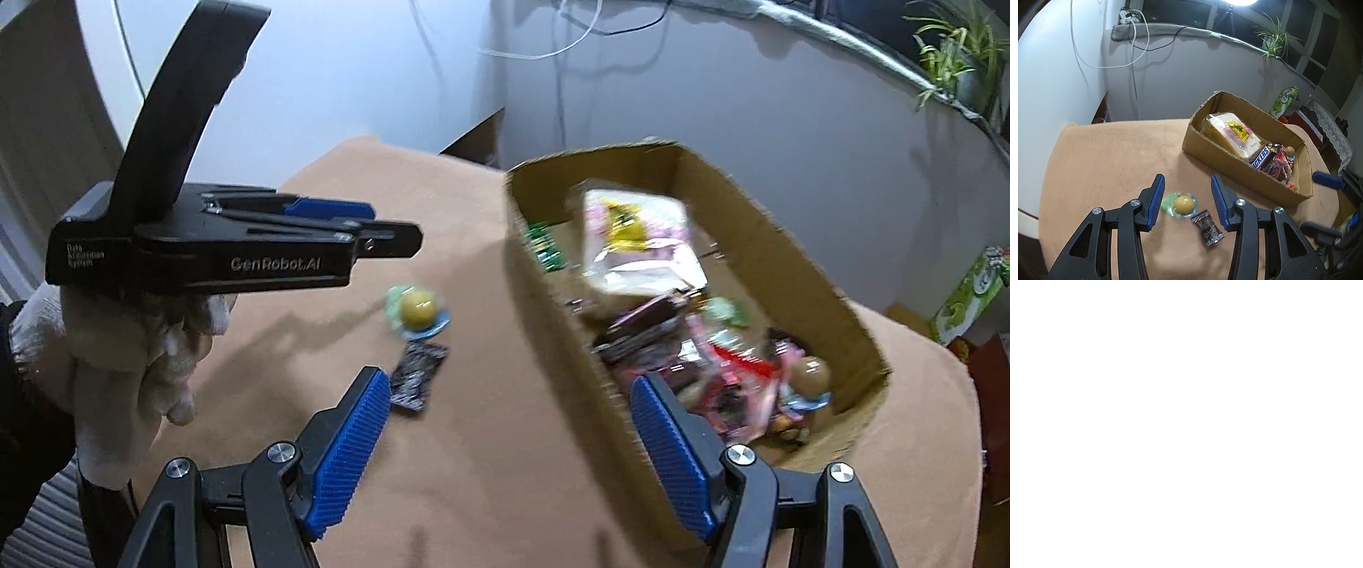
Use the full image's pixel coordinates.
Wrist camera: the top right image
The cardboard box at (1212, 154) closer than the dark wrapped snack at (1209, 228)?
No
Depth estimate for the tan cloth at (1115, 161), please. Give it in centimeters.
It's about 19.4 cm away.
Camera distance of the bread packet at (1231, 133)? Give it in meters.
Somewhere near 0.210 m.
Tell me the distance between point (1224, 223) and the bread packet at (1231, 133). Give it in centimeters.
It's about 16.3 cm.
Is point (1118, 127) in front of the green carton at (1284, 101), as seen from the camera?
Yes
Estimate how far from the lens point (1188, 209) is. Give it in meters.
Close to 0.160 m.
